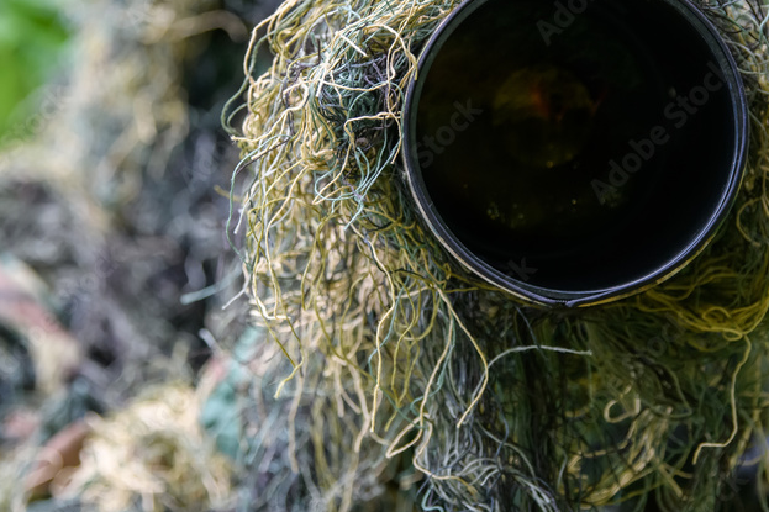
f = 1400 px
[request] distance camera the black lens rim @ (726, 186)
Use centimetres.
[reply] 53.1 centimetres.
